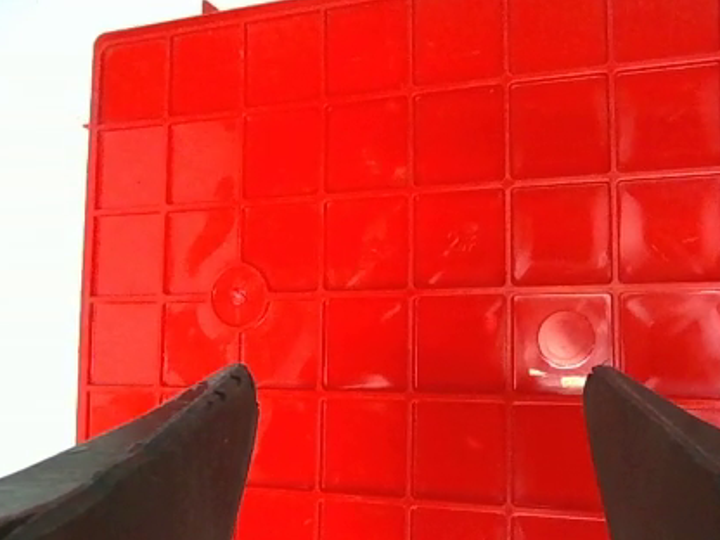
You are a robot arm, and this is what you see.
Question: How much further from the lens than pixel column 622, row 454 is pixel column 572, row 509?
Answer: 10.9 centimetres

Question: How much further from the lens than pixel column 215, row 528 is pixel column 270, row 478?
Answer: 15.3 centimetres

Question: What is the true 3D distance from pixel column 215, row 528 to pixel column 312, row 182?
Answer: 18.1 centimetres

